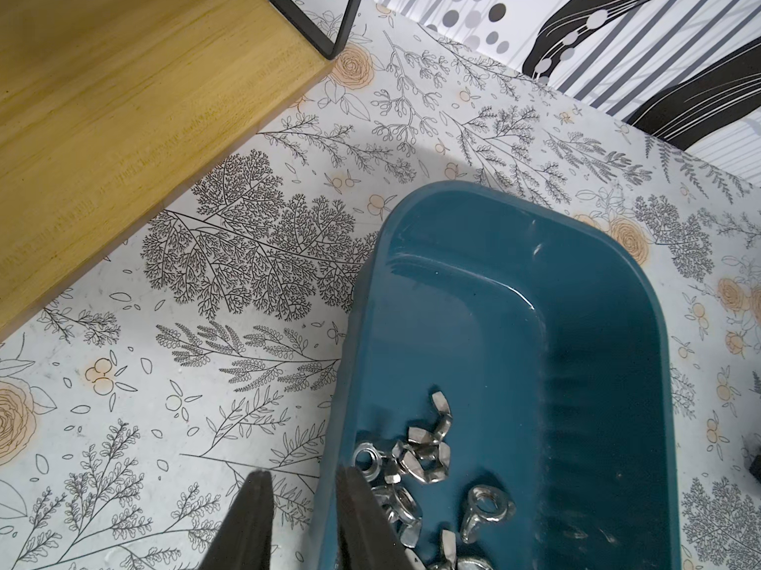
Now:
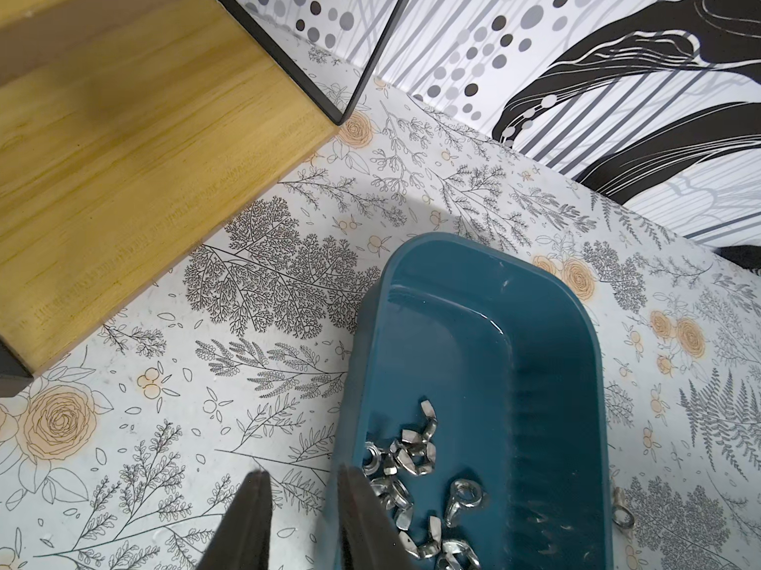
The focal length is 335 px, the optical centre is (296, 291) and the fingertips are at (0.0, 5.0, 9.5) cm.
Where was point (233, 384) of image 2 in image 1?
[202, 375]
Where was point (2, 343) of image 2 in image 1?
out of view
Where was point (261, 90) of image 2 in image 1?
[235, 19]
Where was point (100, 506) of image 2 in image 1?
[41, 523]
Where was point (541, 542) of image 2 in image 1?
[579, 561]
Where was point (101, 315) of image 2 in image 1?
[36, 297]
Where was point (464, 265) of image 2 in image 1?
[485, 224]
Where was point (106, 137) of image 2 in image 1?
[41, 81]
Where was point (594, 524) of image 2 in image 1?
[649, 535]
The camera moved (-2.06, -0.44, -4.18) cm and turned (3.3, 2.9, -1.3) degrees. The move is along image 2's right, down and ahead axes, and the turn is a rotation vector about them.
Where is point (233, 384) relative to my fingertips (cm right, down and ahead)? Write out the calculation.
Same point in image 1: (202, 375)
Lens distortion: small
Without the rotation = (202, 375) rotated by (-3.3, -2.9, 1.3) degrees = (180, 395)
Shift in x = 180 - 233 = -53 px
Pixels from centre = 180 - 296 = -116 px
Depth = (focal length * move right - pixels from centre * move ahead) / shift = (335 * (-2.06) - (-116) * (-4.18)) / (-53) = (-690.1 - 484.88) / (-53) = -1174.98 / (-53) = 22.2 cm
Right of the camera: about -4.2 cm
Down from the camera: about 5.7 cm
From the fingertips = (right, down, depth) - fingertips = (-4.2, 5.7, 22.2) - (0.0, 5.0, 9.5) = (-4.2, 0.7, 12.7) cm
If I closed now, would that point be between the fingertips? no
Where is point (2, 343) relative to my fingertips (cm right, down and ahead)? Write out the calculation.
Same point in image 1: out of view, so can't triangulate
Estimated depth: about 18.6 cm
Right of the camera: about -16.4 cm
Down from the camera: about 2.7 cm
From the fingertips = (right, down, depth) - fingertips = (-16.4, 2.7, 18.6) - (0.0, 5.0, 9.5) = (-16.4, -2.3, 9.1) cm
If I closed now, would that point be between the fingertips? no
